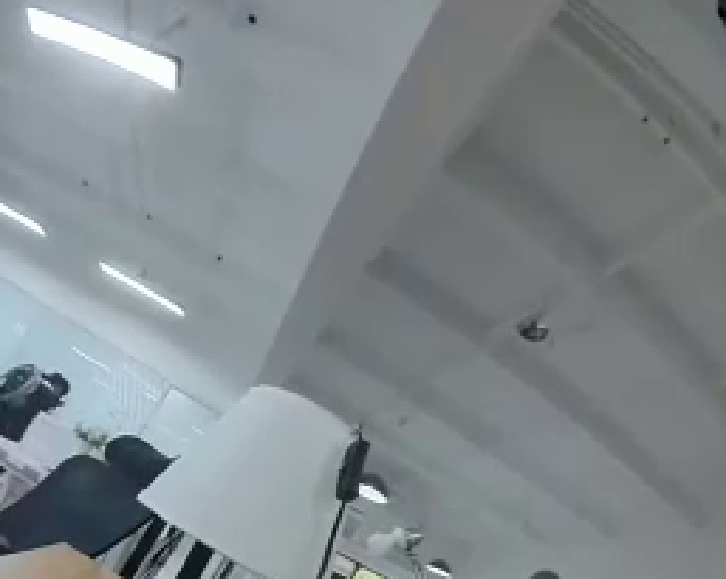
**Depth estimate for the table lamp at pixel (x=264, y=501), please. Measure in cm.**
About 32.2 centimetres.

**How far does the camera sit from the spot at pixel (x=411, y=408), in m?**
About 5.139 metres.

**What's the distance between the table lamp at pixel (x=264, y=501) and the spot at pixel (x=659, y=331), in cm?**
About 346.4 centimetres.

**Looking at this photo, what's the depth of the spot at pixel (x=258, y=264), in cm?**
About 480.7 centimetres.

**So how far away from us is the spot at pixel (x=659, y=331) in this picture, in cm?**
About 293.3 centimetres.

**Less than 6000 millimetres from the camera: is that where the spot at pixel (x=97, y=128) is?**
Yes.

